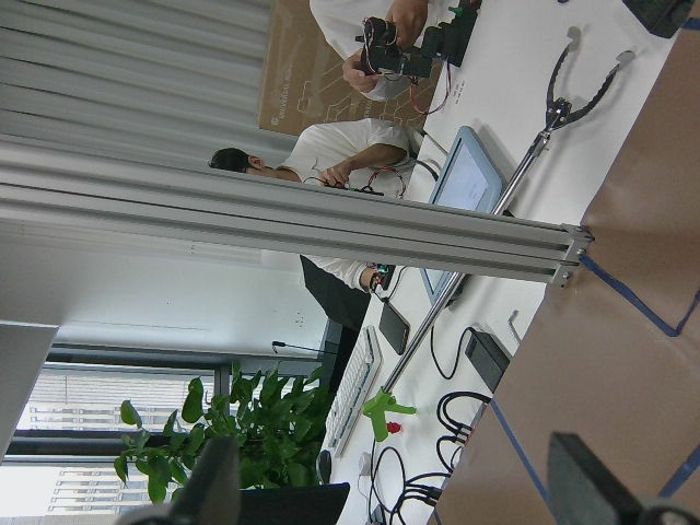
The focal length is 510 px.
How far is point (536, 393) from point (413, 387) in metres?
0.51

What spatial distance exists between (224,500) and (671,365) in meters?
0.44

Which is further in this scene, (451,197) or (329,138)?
(329,138)

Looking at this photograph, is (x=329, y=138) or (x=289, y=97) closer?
(x=329, y=138)

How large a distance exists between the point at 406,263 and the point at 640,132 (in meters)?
0.26

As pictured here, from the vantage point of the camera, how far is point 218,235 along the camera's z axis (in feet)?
1.48

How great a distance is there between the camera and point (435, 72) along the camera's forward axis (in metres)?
1.17

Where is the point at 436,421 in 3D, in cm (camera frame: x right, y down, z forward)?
(16.3, 30.6, 97.8)

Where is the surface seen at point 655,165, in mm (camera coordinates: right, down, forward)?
(285, -91, 476)

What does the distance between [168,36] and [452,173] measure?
2626mm

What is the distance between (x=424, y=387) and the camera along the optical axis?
1042 millimetres

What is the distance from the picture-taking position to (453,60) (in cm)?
104.9

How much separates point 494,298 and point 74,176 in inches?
25.27

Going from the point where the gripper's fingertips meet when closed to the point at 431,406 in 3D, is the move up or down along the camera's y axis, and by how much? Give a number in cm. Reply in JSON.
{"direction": "down", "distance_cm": 22.7}

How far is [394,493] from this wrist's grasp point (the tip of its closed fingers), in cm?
106.3

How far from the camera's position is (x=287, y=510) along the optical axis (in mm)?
979

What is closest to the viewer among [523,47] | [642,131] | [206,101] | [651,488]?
[651,488]

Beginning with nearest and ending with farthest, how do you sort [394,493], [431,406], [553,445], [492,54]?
[553,445]
[492,54]
[431,406]
[394,493]

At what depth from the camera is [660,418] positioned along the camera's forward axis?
446 millimetres

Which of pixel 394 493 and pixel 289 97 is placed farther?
pixel 289 97

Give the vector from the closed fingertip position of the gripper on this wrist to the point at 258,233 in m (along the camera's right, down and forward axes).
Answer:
(-0.097, -0.084, 0.303)

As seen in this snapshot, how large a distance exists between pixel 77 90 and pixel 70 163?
122.40 inches

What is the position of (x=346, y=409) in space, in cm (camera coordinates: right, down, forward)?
(-1.7, 40.8, 140.9)

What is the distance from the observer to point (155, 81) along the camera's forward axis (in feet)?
10.02

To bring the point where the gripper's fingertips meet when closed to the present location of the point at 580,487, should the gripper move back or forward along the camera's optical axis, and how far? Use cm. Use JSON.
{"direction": "back", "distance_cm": 3.8}

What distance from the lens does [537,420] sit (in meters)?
0.60

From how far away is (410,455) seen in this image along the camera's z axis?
1.07 m
